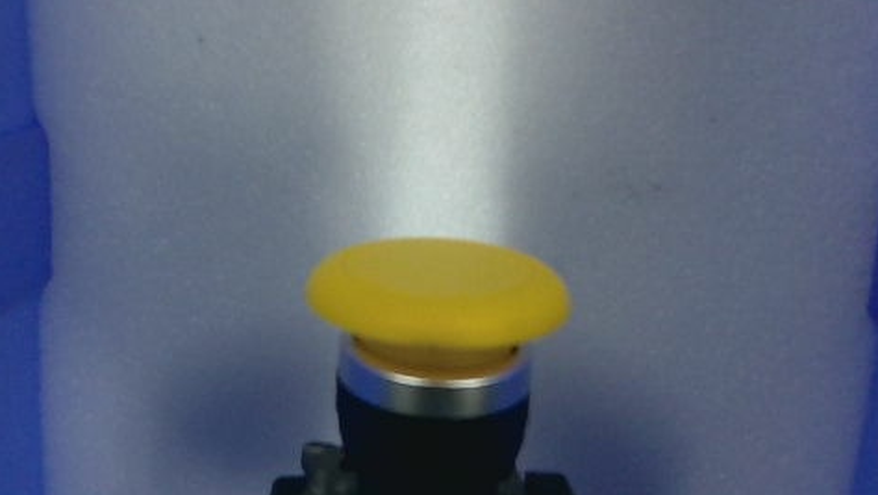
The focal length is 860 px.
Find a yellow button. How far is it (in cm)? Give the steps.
Pixel: (406, 291)
Edge pixels: (308, 284), (568, 303)
Size in pixels = sqrt((568 - 308)^2 + (303 - 284)^2) = 261 px
Physical size ≈ 4.5 cm
Depth = focal length * physical size / size in pixels = 860 * 4.5 / 261 = 14.8 cm
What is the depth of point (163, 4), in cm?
17.8
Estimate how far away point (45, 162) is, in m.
0.18
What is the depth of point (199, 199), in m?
0.19
